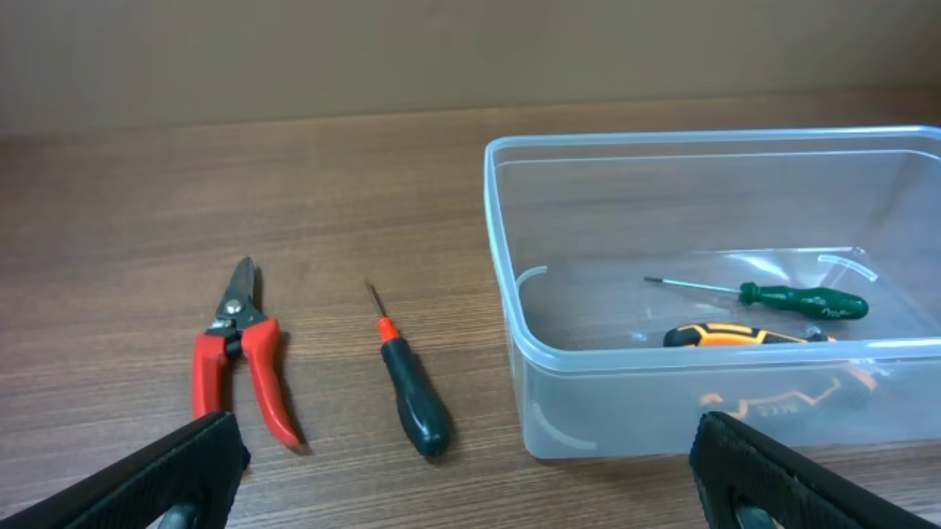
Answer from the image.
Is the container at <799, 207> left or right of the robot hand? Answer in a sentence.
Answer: Horizontally, the container at <799, 207> is offset from the gripper to the right.
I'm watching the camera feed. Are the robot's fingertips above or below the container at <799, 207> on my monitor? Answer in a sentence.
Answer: The robot's fingertips appear below the container at <799, 207> in the picture.
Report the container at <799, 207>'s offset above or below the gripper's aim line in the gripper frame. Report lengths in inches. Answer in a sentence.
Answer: In the tool frame, the vertical correction needed to align with the container at <799, 207> is 1.7 inches down.
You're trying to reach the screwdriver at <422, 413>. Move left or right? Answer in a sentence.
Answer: Relative to the gripper, the screwdriver at <422, 413> is on the left.
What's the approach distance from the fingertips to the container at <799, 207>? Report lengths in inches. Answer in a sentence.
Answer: The remaining forward travel before the fingers are even with the container at <799, 207> is 10.4 inches.
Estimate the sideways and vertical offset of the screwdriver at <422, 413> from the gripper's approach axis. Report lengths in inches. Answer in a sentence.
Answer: The alignment correction needed for the screwdriver at <422, 413> in the tool frame is 1.0 inches left and 4.2 inches down.
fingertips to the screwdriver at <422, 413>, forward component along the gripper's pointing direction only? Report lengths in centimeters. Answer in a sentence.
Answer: In the pointing direction, the distance still to close between the jaws and the screwdriver at <422, 413> is 11.9 centimeters.
